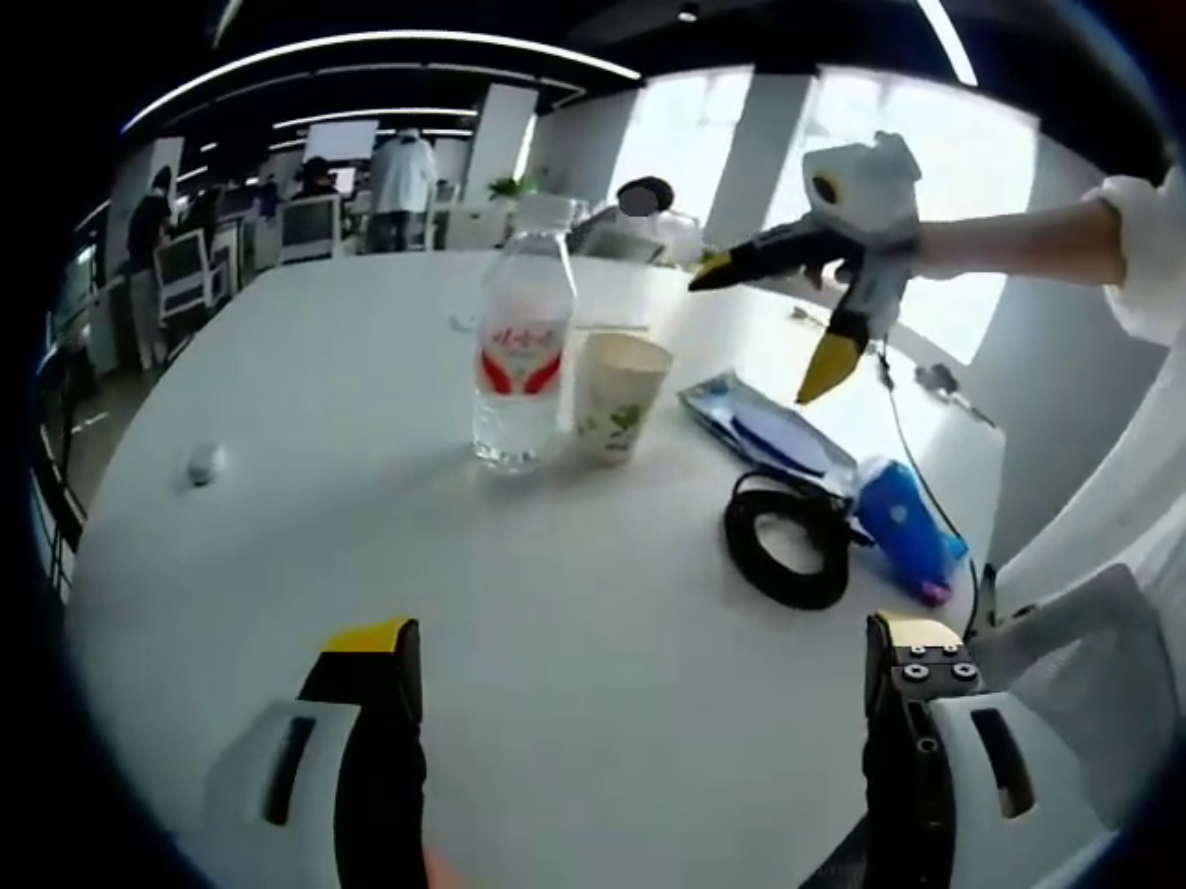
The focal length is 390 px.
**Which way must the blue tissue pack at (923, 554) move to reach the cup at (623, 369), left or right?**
left

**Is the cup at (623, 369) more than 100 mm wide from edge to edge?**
no

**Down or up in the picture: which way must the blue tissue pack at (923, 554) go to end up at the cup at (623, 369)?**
up

